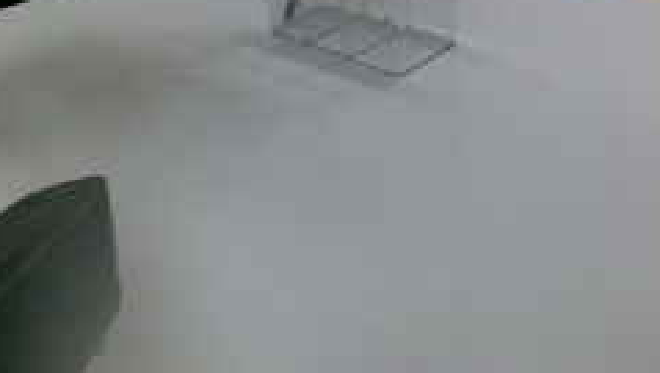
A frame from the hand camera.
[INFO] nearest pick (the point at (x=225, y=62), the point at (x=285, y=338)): the point at (x=285, y=338)
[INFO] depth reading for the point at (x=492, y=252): 231 millimetres
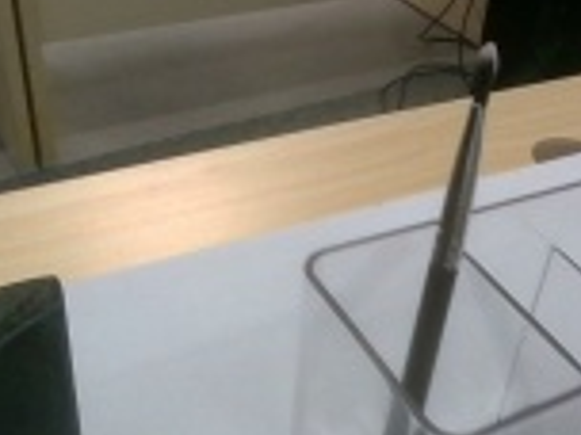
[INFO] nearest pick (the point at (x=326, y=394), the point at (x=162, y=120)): the point at (x=326, y=394)
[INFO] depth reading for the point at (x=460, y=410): 235 millimetres
